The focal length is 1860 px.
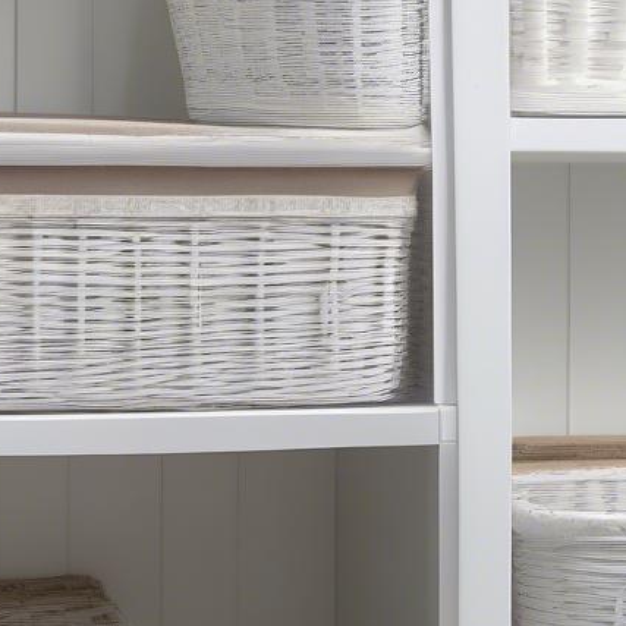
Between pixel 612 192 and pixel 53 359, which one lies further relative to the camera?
pixel 612 192

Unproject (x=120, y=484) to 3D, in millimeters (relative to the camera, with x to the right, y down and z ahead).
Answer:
(-187, 168, 1840)

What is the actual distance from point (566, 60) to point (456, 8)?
0.12 metres

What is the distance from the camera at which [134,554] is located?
1.85 meters

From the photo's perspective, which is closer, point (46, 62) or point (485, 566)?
point (485, 566)

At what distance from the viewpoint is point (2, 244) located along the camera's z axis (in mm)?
1393

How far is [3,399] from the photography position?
1.41 m

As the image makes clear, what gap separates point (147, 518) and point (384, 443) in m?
0.47

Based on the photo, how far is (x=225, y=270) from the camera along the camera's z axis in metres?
1.43

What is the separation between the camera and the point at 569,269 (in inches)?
73.7

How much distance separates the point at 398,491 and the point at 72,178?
1.38 ft

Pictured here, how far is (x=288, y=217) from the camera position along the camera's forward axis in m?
1.44

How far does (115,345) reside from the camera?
142cm

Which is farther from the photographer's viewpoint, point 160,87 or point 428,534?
point 160,87

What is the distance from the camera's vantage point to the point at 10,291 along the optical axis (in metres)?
1.39

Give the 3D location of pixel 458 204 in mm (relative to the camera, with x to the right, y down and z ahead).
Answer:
(112, -84, 1438)

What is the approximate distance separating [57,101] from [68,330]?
461 millimetres

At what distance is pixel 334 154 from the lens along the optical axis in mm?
1423

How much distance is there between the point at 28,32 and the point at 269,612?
0.62m

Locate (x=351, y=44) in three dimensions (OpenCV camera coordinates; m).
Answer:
(0.03, -0.21, 1.44)

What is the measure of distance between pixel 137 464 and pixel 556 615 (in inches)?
20.2
